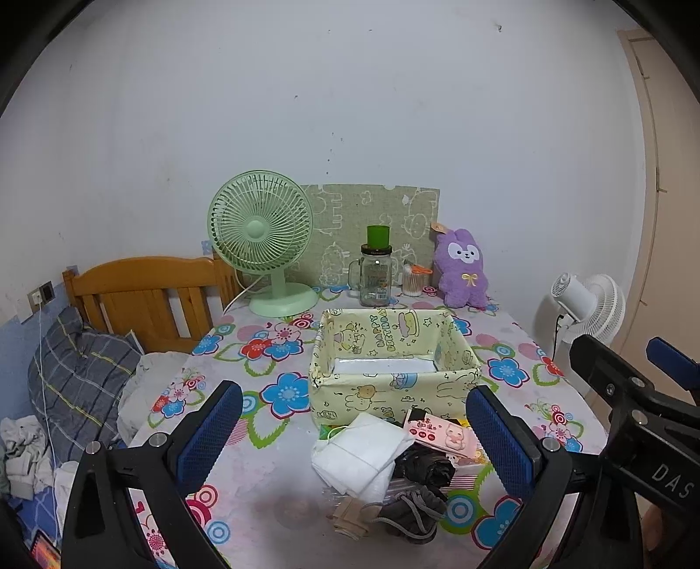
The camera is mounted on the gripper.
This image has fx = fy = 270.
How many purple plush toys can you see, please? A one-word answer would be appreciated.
One
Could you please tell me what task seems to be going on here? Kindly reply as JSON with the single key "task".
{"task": "putting small loose items away into an open storage box"}
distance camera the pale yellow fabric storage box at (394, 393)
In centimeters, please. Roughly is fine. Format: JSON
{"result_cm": 28}
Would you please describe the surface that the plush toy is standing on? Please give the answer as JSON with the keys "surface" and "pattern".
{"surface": "table with a cover", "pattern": "colourful flowers"}
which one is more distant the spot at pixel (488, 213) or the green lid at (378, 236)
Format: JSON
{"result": "spot at pixel (488, 213)"}
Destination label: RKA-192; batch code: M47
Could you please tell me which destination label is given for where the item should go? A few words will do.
Label RKA-192
